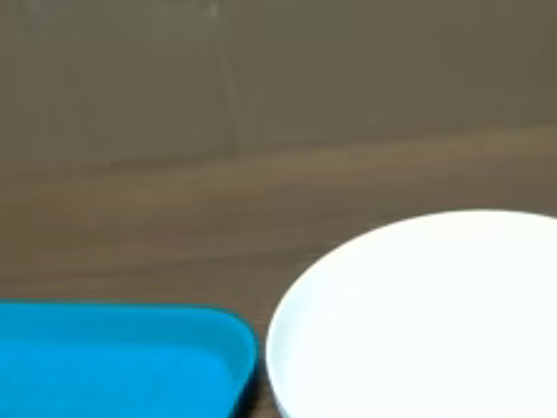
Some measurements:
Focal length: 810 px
The camera sees the spot at pixel (180, 245) at a depth of 545 mm.
Between the spot at pixel (548, 155) and the spot at pixel (157, 185), the object deeper in the scene is the spot at pixel (157, 185).
Of the pair the spot at pixel (488, 364) and the spot at pixel (83, 53), the one farther out is the spot at pixel (83, 53).
The distance separating the spot at pixel (548, 155) and the spot at pixel (535, 88) is roughly 67 mm.
In this image, the depth of the spot at pixel (535, 88) is roughly 595 mm.
The distance from the camera to the spot at pixel (498, 339) is 376 mm.
In the real scene, the spot at pixel (157, 185) and the spot at pixel (83, 53) are separated by 124 mm, point to point.
